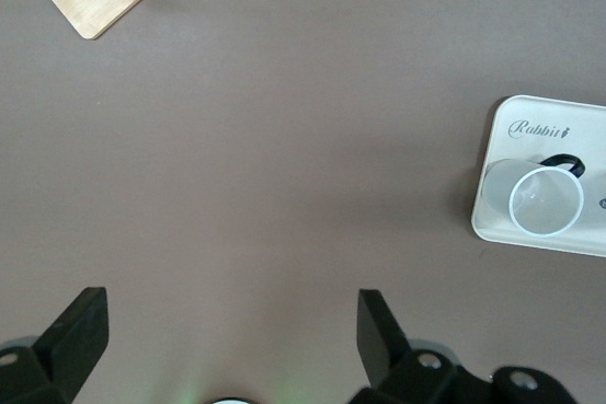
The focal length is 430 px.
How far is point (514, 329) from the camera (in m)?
0.668
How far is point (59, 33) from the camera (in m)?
0.616
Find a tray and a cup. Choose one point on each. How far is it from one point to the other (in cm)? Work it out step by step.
Tray: at (534, 128), depth ≈ 61.7 cm
Cup: at (538, 196), depth ≈ 62.4 cm
Difference in the image plane ≈ 10.1 cm
Depth difference = 62.4 - 61.7 = 0.7 cm
Straight-line distance = √(difference in the image plane² + depth difference²) = √(10.1² + 0.7²) = 10.1 cm
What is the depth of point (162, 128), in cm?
63.3
